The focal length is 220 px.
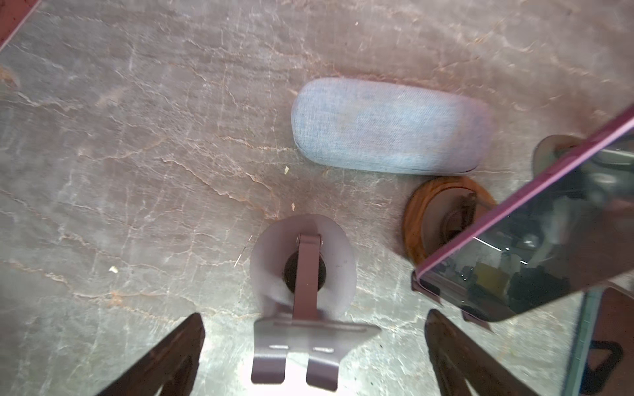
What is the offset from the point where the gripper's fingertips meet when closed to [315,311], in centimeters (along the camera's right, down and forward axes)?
(0.1, 2.1, 5.4)

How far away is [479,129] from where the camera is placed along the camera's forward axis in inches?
6.96

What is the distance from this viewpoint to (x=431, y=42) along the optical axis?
219mm

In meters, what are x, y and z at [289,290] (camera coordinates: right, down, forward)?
(-0.019, 0.069, 0.175)

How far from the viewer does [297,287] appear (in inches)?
5.99

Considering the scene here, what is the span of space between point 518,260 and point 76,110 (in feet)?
1.047

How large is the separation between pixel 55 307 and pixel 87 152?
10.5cm

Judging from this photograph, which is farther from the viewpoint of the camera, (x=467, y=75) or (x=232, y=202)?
(x=467, y=75)

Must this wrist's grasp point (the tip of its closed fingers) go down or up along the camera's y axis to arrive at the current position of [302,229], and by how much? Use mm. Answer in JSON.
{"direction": "up", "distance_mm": 26}

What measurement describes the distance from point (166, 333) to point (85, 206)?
0.107 m

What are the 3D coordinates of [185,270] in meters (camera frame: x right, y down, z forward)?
(-0.097, 0.052, 0.168)

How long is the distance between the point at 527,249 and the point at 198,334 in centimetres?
16.7

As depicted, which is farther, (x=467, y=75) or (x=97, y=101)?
(x=467, y=75)

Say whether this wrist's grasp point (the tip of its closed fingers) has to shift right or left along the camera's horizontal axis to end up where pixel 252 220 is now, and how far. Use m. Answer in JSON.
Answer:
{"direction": "left", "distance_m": 0.049}

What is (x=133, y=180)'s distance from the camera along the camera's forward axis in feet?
0.563

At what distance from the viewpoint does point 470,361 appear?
0.068 metres

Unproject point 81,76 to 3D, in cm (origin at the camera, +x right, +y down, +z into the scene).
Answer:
(-18.5, -9.0, 17.7)

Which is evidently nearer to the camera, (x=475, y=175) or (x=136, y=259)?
(x=136, y=259)

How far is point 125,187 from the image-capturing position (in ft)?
0.560

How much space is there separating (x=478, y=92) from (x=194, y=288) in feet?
0.988

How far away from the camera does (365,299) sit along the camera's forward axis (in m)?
0.180

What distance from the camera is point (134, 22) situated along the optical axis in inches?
7.39

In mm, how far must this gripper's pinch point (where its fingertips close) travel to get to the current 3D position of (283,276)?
85

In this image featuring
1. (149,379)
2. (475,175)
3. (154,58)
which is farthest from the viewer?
(475,175)

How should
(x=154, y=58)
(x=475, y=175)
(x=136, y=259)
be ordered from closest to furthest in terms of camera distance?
(x=136, y=259)
(x=154, y=58)
(x=475, y=175)

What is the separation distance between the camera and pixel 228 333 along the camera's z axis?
16.6 cm
